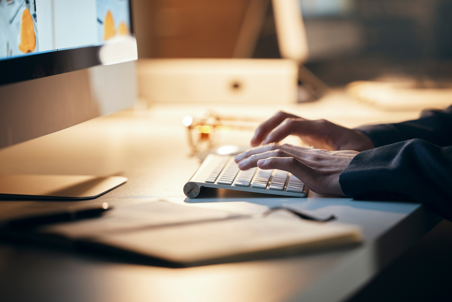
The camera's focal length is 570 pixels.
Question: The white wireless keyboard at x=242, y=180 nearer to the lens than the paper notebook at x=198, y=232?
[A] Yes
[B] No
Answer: B

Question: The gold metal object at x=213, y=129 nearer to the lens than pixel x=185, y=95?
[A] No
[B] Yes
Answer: B

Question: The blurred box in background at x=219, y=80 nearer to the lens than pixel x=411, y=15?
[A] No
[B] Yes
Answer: B

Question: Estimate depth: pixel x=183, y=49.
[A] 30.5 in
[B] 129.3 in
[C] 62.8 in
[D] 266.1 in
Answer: C

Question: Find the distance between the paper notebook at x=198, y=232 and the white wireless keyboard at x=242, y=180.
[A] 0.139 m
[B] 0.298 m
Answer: A

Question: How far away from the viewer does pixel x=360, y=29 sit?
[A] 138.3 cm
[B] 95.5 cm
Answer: A

